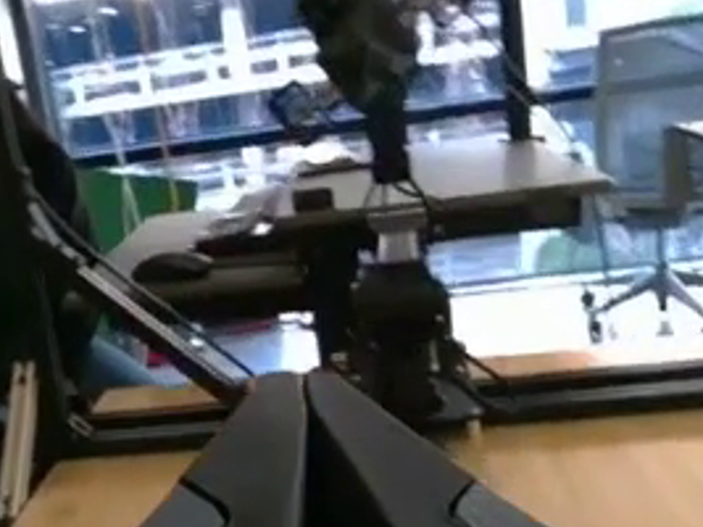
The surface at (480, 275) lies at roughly 365.8 centimetres from the camera.
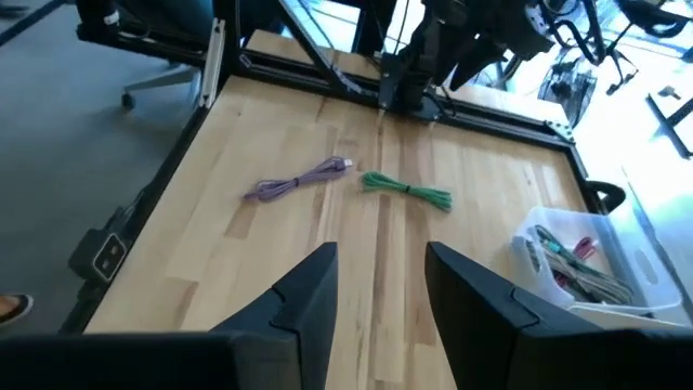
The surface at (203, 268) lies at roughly 44.4 centimetres from the camera.
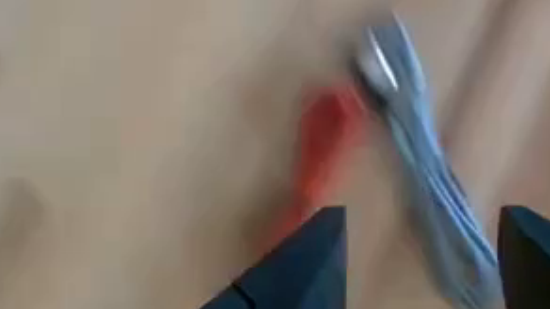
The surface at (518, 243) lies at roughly 8.8 centimetres from the camera.
